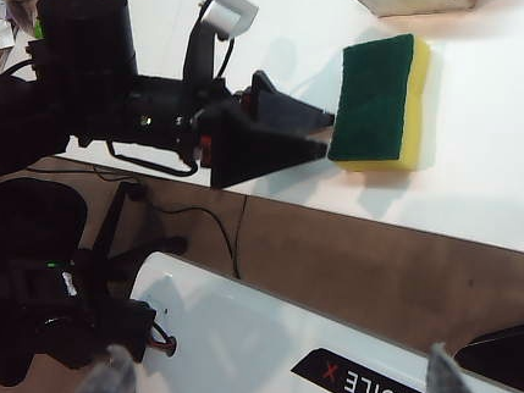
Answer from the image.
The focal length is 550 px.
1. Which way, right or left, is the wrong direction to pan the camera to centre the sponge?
Left
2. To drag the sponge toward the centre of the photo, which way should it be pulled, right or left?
Left
